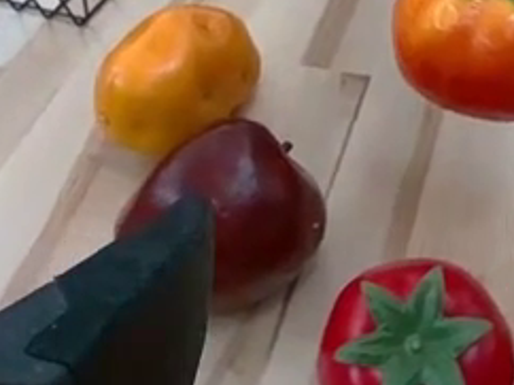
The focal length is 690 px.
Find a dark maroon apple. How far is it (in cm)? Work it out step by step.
Location: (232, 166)
Endpoints: (162, 160), (304, 264)
Size in the image = √((304 − 162)² + (264 − 160)²) = 176 px
True size ≈ 7.1 cm
Distance = focal length × true size / size in the image = 690 × 7.1 / 176 = 27.8 cm
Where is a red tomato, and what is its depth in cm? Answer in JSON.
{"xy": [417, 371], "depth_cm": 21.7}
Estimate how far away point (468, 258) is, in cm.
30.9
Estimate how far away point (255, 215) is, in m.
0.261
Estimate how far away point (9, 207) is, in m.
0.351
